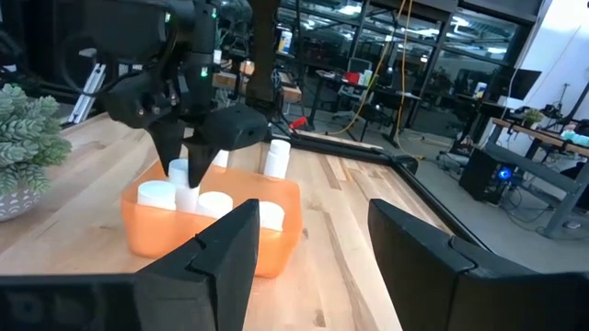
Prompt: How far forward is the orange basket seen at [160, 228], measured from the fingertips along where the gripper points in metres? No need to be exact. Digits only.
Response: 0.16

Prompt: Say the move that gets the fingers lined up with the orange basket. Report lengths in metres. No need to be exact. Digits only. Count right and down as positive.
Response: -0.14, +0.11

